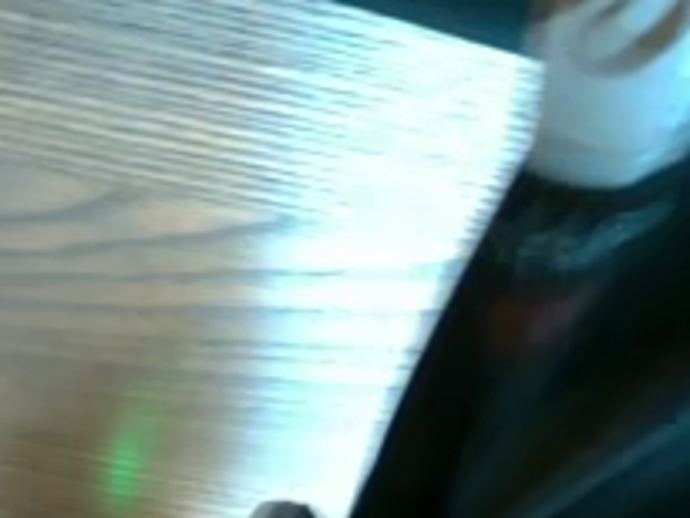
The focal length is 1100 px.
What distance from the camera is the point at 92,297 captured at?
0.835 ft

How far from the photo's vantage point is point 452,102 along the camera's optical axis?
0.630 ft

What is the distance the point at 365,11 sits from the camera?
0.585 feet

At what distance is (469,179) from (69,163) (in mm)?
79

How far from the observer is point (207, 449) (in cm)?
30.8

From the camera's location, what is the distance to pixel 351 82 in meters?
0.191

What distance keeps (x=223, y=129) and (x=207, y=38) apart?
0.023m

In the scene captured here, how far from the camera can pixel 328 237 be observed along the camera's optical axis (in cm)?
22.6

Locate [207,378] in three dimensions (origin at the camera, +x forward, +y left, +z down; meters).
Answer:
(0.277, 0.034, 0.029)

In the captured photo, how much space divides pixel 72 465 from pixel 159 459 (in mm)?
30

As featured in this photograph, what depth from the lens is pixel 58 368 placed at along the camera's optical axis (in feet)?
0.925

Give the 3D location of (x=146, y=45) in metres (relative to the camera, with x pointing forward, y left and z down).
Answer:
(0.189, 0.035, -0.037)

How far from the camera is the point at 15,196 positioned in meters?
0.227

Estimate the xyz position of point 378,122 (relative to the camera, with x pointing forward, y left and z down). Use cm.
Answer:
(19.8, -0.6, -2.5)

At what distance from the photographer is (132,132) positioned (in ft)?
0.683
